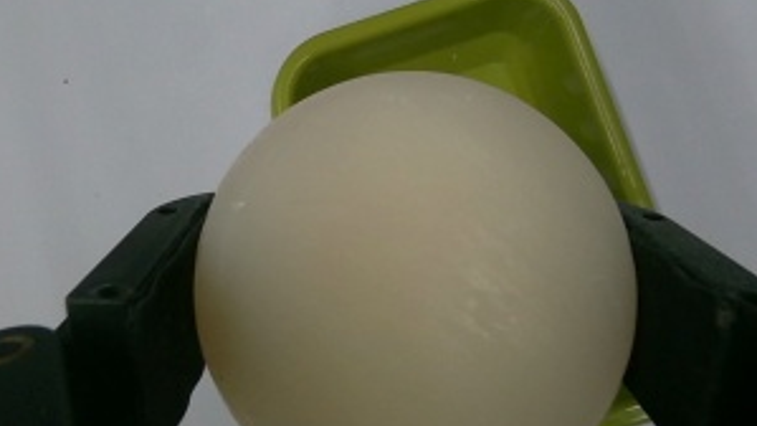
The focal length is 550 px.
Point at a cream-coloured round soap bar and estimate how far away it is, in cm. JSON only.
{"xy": [416, 280], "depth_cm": 7.0}
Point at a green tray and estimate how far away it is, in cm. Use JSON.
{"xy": [497, 31], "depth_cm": 17.3}
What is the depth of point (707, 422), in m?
0.069
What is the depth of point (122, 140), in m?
0.201
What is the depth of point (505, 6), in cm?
16.2
